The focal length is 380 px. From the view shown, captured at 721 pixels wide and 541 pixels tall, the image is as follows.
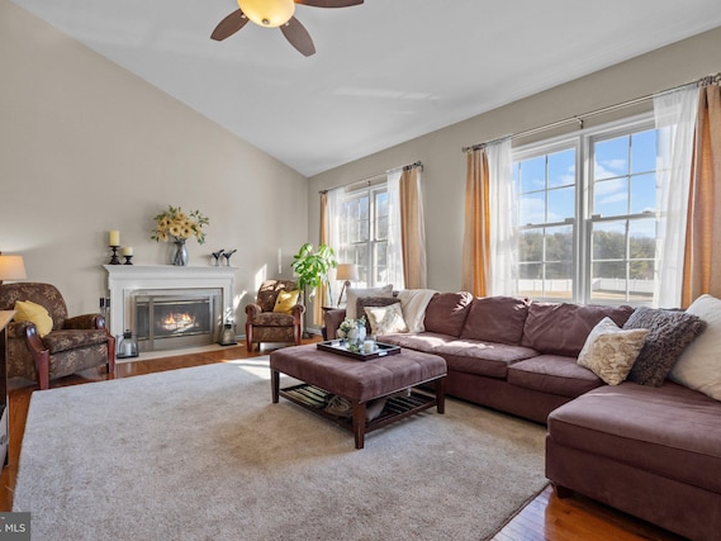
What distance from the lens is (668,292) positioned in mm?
2934

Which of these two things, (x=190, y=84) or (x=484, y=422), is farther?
(x=190, y=84)

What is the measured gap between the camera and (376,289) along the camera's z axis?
4.72 metres

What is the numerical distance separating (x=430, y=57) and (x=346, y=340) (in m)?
2.68

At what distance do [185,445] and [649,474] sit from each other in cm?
243

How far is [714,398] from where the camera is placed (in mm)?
2029

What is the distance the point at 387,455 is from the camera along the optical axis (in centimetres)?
227

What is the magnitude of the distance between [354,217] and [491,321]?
3086mm

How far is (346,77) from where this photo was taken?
13.3 ft

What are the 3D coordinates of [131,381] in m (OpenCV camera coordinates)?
(-2.27, 1.10, 3.66)

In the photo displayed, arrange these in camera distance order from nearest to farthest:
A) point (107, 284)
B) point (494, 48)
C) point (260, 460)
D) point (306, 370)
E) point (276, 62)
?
point (260, 460) → point (306, 370) → point (494, 48) → point (276, 62) → point (107, 284)

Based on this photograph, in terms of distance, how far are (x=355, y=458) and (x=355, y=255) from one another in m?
4.03

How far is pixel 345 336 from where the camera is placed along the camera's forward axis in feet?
10.3

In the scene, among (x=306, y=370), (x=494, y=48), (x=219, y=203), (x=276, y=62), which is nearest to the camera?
(x=306, y=370)

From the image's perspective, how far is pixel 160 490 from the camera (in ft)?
6.06

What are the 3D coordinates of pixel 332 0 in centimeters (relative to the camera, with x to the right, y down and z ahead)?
(-18, -170, 237)

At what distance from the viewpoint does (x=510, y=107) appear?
401cm

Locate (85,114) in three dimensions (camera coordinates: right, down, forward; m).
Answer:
(-3.43, -1.94, 4.60)

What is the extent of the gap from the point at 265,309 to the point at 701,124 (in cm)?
517

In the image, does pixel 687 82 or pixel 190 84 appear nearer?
pixel 687 82

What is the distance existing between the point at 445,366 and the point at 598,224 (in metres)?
1.96

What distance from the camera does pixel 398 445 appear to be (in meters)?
2.40

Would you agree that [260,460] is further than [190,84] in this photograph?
No
